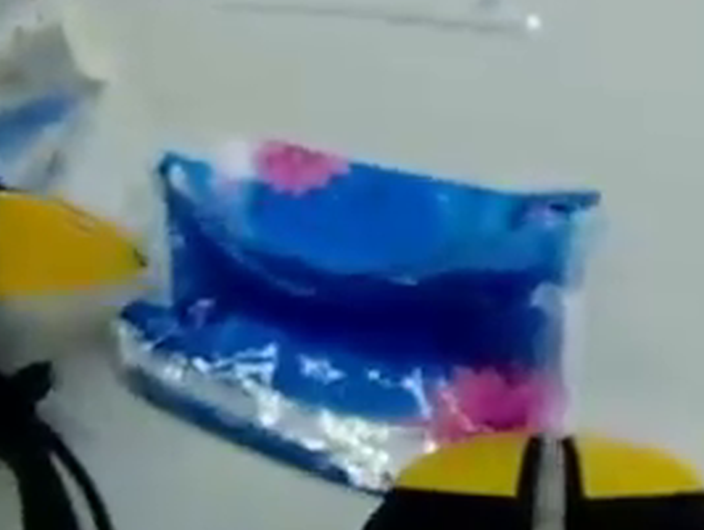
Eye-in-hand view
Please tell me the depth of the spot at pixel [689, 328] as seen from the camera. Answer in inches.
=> Depth: 5.5 in.
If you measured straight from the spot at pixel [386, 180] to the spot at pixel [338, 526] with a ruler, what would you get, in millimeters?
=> Around 109 mm.
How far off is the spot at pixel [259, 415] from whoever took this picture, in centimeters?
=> I'd estimate 14.5 cm.
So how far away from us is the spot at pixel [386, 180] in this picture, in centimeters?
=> Somewhere near 18.4 cm.
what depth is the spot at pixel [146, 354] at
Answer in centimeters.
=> It's roughly 16.2 cm from the lens.
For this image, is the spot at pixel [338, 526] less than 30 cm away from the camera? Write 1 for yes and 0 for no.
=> 1
